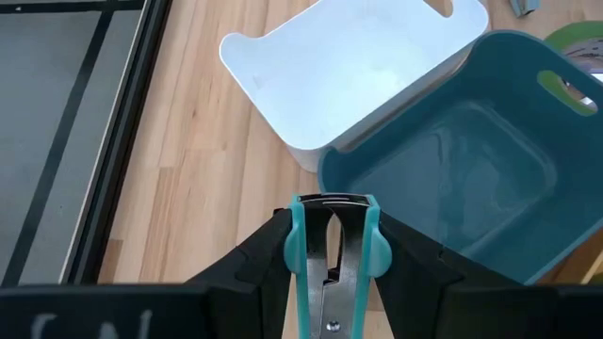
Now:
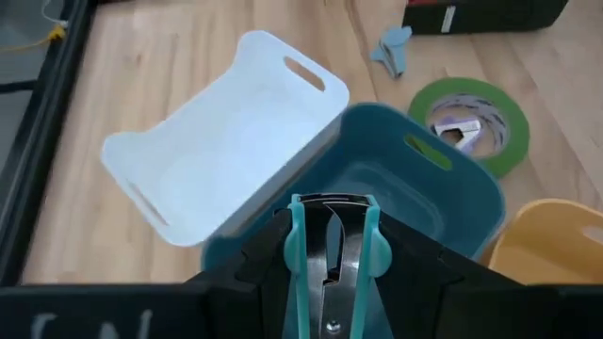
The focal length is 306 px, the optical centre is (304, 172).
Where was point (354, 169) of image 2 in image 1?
[461, 109]
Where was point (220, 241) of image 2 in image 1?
[334, 153]
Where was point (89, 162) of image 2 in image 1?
[187, 69]
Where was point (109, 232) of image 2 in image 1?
[206, 137]
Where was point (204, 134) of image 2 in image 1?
[305, 53]
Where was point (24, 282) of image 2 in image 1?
[130, 170]
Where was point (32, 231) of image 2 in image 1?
[136, 126]
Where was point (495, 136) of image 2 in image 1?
out of view
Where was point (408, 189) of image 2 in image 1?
[519, 137]
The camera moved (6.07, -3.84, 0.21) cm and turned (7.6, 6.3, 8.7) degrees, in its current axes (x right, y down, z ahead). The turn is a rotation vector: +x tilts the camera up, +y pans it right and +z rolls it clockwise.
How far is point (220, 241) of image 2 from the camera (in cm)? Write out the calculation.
Match in image 1: (334, 153)
Lens distortion: small
Corrected for the turn = (334, 153) rotated by (-7.6, -6.3, -8.7) degrees = (300, 192)
Disparity in x = 300 - 220 = 80 px
Pixels from centre = 300 - 304 = -4 px
Depth = (focal length * move right - pixels from centre * move ahead) / disparity = (306 * 6.07 - (-4) * 0.21) / 80 = (1857.42 - (-0.84)) / 80 = 1858.26 / 80 = 23.2 cm
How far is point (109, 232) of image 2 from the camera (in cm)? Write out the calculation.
Match in image 1: (206, 137)
Lens distortion: small
Corrected for the turn = (206, 137) rotated by (-7.6, -6.3, -8.7) degrees = (167, 195)
Disparity in x = 167 - 109 = 58 px
Pixels from centre = 167 - 304 = -137 px
Depth = (focal length * move right - pixels from centre * move ahead) / disparity = (306 * 6.07 - (-137) * 0.21) / 58 = (1857.42 - (-28.77)) / 58 = 1886.19 / 58 = 32.5 cm
